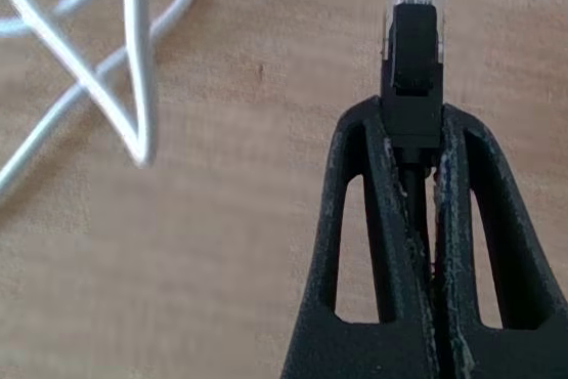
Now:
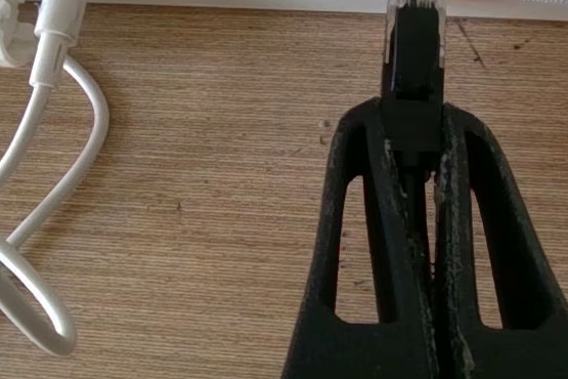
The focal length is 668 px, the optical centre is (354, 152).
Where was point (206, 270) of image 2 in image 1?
[279, 131]
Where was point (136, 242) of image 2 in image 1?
[216, 96]
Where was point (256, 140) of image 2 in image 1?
[337, 25]
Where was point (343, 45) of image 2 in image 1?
out of view
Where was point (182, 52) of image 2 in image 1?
out of view
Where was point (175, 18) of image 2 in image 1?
out of view
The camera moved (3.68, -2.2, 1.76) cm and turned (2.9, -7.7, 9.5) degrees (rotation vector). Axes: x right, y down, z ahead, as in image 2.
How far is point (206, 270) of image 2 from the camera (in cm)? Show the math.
Match in image 1: (279, 131)
Lens distortion: small
Corrected for the turn = (279, 131) rotated by (-2.9, 7.7, -9.5) degrees = (369, 170)
Shift in x = 369 - 206 = 163 px
Pixels from centre = 369 - 354 = 15 px
Depth = (focal length × move right - pixels from centre × move ahead) / shift = (668 × 3.68 - 15 × 1.76) / 163 = (2458.24 - 26.4) / 163 = 2431.84 / 163 = 14.9 cm
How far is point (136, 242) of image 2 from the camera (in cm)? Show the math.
Match in image 1: (216, 96)
Lens distortion: small
Corrected for the turn = (216, 96) rotated by (-2.9, 7.7, -9.5) degrees = (303, 146)
Shift in x = 303 - 136 = 167 px
Pixels from centre = 303 - 354 = -51 px
Depth = (focal length × move right - pixels from centre × move ahead) / shift = (668 × 3.68 - (-51) × 1.76) / 167 = (2458.24 - (-89.76)) / 167 = 2548 / 167 = 15.3 cm
